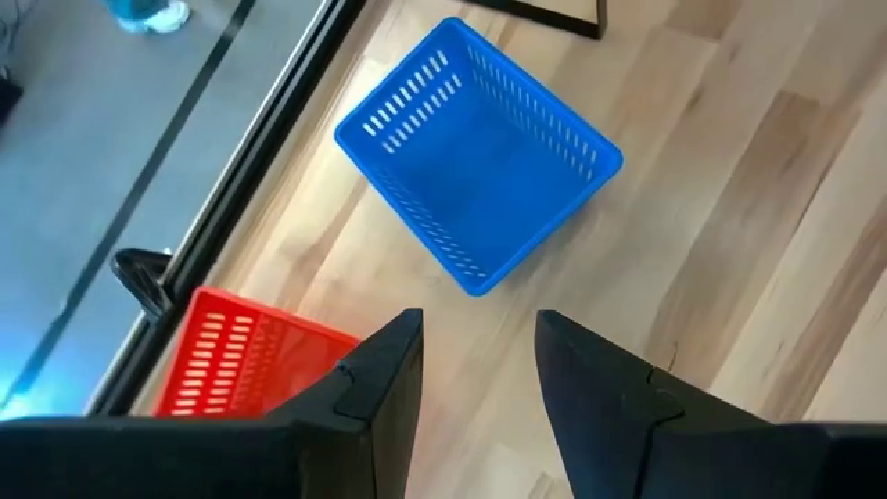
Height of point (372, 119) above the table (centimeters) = 4
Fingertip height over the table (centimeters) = 19
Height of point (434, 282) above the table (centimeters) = 0
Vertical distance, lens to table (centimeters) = 30
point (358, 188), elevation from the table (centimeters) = 0
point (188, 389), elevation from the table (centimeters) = 4
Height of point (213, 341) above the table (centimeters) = 3
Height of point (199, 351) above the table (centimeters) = 4
